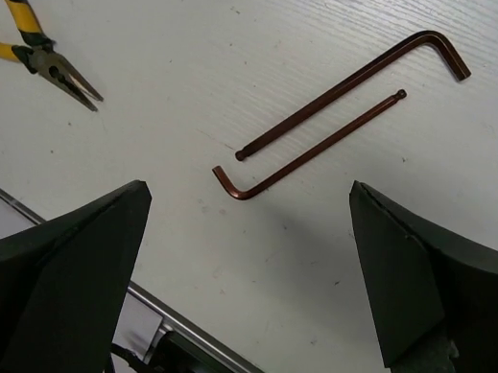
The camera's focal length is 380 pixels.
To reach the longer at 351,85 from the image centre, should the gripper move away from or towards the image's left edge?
away from
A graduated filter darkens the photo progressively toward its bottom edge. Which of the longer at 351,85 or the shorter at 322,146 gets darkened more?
the shorter
